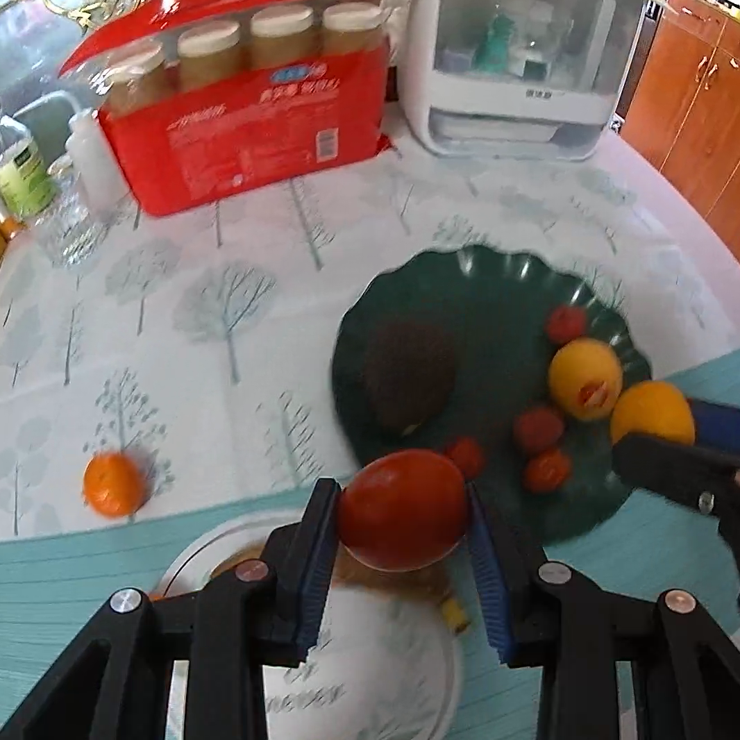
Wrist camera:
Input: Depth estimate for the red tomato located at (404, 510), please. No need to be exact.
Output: 4 inches
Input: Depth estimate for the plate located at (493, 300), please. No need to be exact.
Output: 13 inches
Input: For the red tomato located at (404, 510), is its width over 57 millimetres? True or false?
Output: false
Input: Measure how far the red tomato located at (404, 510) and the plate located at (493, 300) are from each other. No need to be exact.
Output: 10 inches
